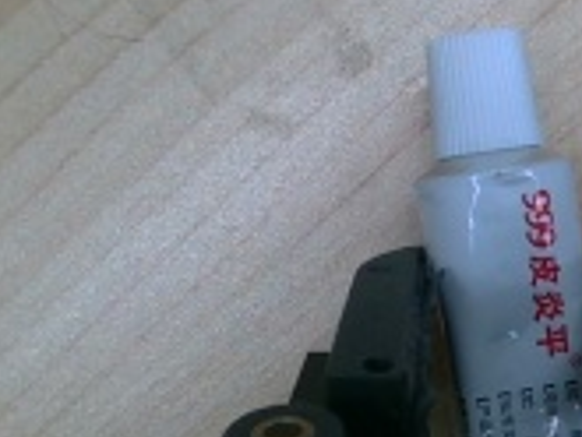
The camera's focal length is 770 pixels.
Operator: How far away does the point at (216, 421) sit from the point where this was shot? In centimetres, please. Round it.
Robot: 12 centimetres
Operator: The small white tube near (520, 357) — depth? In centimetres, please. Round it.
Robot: 8 centimetres
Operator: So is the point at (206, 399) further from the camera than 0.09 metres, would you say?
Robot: yes
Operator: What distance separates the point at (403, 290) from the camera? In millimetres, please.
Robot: 84 millimetres
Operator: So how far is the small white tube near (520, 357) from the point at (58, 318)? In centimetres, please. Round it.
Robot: 7 centimetres
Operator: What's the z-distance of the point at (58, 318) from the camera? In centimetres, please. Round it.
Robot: 13 centimetres
